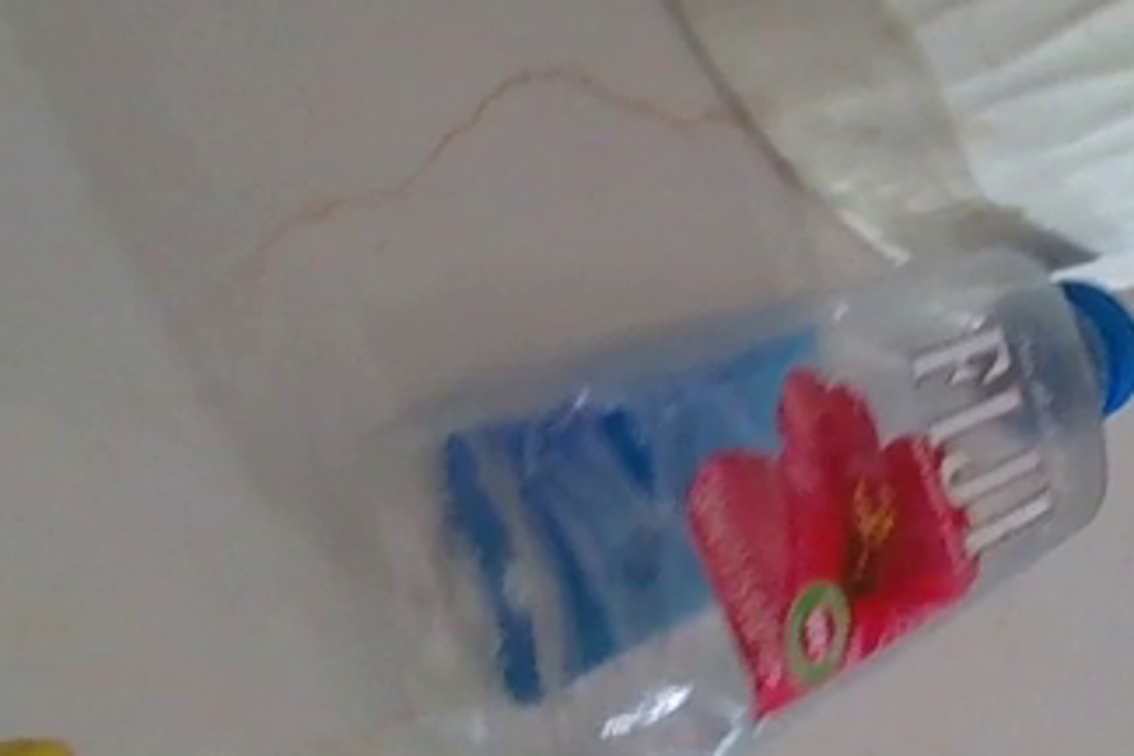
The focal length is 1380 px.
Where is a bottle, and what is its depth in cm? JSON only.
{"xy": [659, 537], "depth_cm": 16.7}
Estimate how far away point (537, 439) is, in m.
0.164
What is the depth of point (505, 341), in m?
0.217
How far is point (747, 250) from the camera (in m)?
0.264
